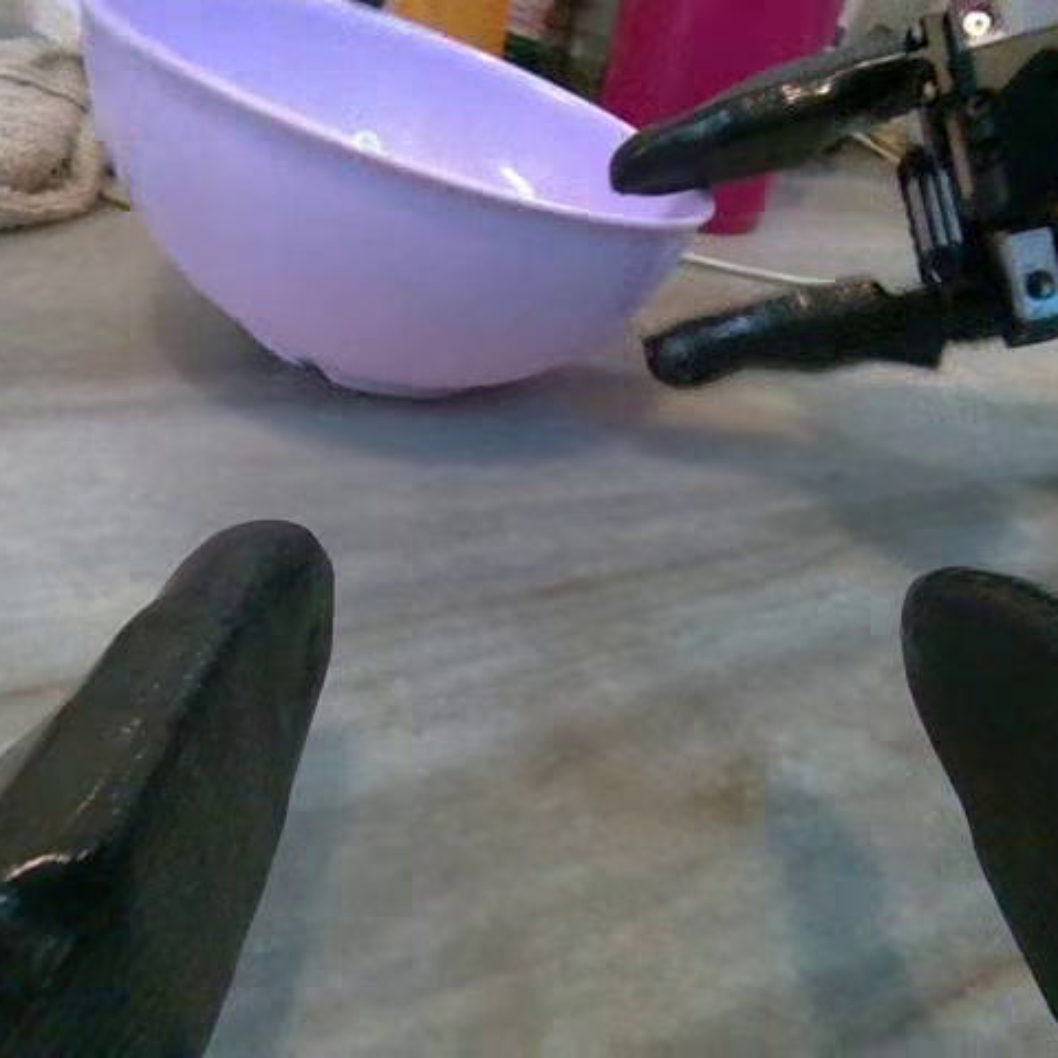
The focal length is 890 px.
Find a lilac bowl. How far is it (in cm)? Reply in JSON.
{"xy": [380, 192], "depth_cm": 14.6}
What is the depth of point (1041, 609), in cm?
8.0
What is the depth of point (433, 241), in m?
0.15
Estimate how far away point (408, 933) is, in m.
0.11
